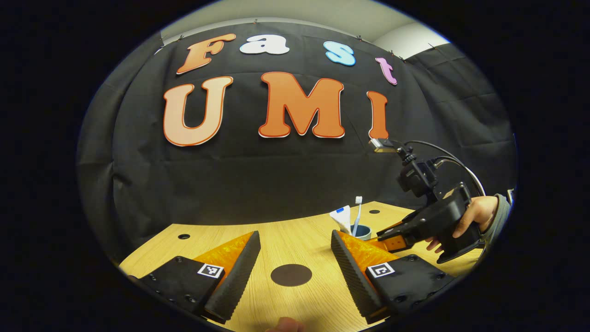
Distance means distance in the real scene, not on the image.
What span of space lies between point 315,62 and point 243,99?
432mm

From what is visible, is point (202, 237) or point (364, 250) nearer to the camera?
point (364, 250)

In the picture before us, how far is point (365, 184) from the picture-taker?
0.736 meters

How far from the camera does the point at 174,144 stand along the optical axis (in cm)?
41.7

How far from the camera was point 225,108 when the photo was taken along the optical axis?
18.30 inches

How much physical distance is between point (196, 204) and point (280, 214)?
377mm

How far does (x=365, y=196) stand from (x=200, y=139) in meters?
0.872

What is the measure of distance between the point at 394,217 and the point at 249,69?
0.999 metres

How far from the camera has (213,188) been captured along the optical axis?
50.8cm

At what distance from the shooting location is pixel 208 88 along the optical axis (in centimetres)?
42.8

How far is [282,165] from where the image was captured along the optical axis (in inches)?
22.97

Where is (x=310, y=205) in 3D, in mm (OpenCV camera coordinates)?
(72, 199, 658)

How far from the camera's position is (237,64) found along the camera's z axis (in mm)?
452

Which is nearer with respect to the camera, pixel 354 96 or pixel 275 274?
pixel 275 274

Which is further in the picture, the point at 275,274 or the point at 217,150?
the point at 217,150

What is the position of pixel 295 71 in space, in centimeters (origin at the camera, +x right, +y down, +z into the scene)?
(0.1, -49.4, 52.3)

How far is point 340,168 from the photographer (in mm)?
673

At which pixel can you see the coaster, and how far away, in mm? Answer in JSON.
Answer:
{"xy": [291, 274], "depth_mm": 266}
